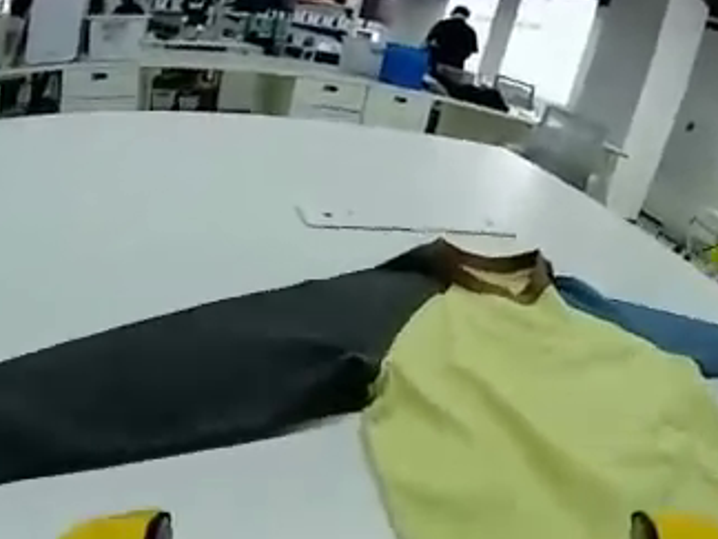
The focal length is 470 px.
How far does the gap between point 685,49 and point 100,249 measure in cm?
507.7

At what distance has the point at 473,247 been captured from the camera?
53.6 cm

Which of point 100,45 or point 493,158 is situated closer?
point 493,158

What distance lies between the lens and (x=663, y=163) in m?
4.431

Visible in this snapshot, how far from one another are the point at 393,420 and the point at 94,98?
7.161 ft

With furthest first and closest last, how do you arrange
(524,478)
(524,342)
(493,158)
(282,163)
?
(493,158)
(282,163)
(524,342)
(524,478)

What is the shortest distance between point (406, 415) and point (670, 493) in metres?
0.187

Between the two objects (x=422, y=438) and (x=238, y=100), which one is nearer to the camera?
(x=422, y=438)

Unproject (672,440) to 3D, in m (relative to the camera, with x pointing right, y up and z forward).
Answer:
(0.233, -0.122, 0.274)

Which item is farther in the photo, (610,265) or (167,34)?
(167,34)

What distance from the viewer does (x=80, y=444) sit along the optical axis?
7.77 inches

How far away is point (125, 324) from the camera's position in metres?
0.291

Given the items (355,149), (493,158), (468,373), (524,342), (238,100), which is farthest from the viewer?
(238,100)

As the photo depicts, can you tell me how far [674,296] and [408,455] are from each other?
0.534 meters

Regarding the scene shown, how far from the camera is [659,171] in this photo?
14.703 feet

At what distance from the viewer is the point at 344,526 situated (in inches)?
7.67

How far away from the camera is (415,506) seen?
0.208 m

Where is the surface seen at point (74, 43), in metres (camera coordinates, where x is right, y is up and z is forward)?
(-1.346, 1.093, 1.714)

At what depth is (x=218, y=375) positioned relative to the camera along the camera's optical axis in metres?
0.265

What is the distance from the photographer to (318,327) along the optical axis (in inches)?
12.90

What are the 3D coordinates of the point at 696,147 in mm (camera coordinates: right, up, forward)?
(3639, 1461, 4034)

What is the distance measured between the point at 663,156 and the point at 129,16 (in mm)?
5236

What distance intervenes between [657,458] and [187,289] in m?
0.368
